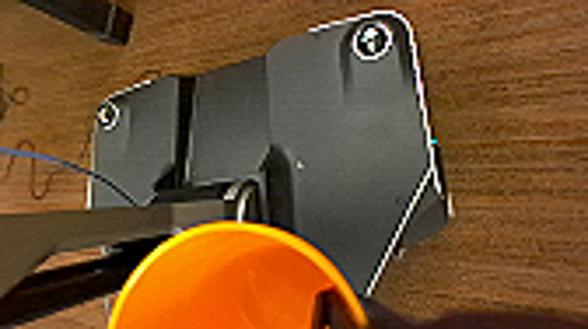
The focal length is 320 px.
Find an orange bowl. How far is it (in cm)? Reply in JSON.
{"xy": [229, 281], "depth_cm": 17.4}
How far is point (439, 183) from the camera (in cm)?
41.5
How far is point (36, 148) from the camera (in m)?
1.079
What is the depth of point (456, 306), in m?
0.541
